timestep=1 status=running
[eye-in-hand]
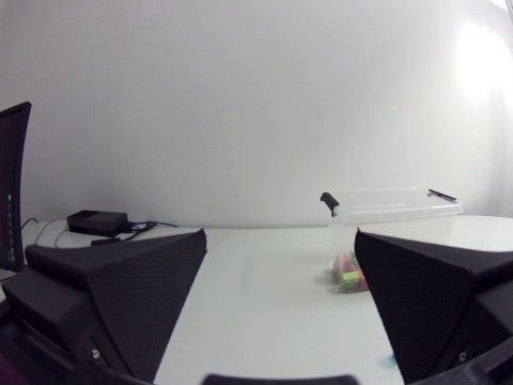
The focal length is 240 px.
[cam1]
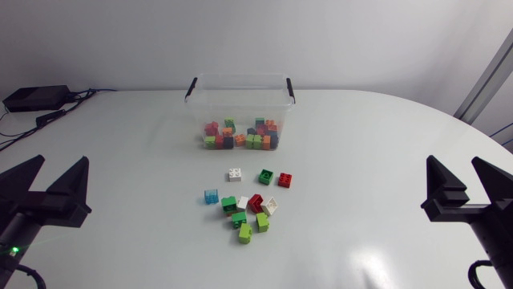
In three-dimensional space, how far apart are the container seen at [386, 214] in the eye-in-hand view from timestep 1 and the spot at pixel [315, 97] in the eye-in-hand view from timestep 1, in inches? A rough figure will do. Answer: about 20 inches
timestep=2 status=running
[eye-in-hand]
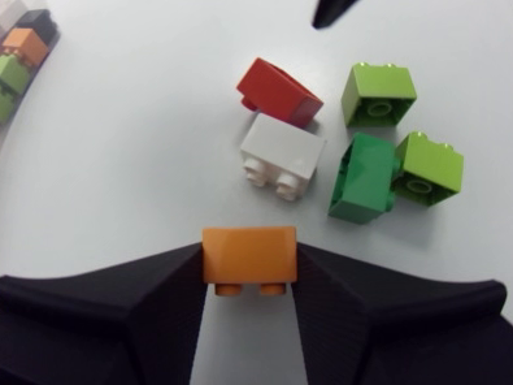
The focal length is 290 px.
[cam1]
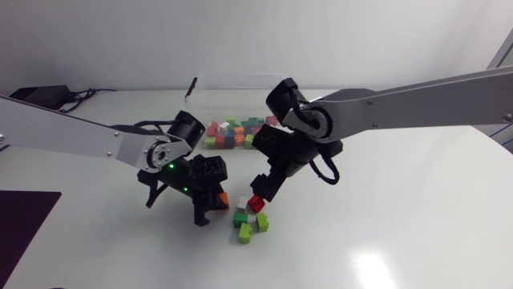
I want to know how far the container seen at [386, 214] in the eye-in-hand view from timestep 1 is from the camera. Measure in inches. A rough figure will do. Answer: about 14 inches
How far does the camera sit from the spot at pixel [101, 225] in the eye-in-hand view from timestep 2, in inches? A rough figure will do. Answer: about 6 inches
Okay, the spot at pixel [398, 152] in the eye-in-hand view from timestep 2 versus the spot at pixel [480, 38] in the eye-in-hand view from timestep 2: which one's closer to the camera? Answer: the spot at pixel [398, 152] in the eye-in-hand view from timestep 2
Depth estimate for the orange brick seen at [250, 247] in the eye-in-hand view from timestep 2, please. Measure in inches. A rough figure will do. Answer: about 4 inches
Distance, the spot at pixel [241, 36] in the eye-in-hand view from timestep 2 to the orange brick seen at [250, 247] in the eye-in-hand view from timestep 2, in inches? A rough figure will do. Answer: about 6 inches
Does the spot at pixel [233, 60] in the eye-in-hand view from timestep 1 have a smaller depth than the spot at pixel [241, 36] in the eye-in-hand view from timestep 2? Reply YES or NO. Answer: NO
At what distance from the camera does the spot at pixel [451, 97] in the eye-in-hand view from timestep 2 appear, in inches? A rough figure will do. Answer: about 6 inches
